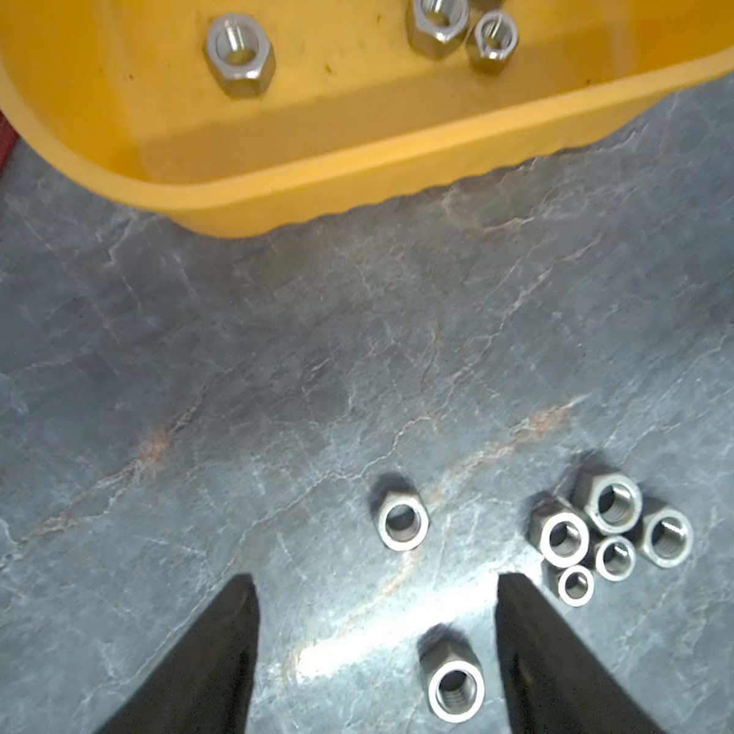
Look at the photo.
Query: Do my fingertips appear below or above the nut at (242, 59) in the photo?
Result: In the photo, the fingertips are below the nut at (242, 59).
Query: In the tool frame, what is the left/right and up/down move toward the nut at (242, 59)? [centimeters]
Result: The alignment correction needed for the nut at (242, 59) in the gripper frame is 5 centimeters left and 11 centimeters up.
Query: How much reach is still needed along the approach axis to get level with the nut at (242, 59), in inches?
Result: Counting only the direction the gripper points, the nut at (242, 59) is ahead of the jaw tips by 5 inches.
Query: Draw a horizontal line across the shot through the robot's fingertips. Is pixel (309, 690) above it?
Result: No.
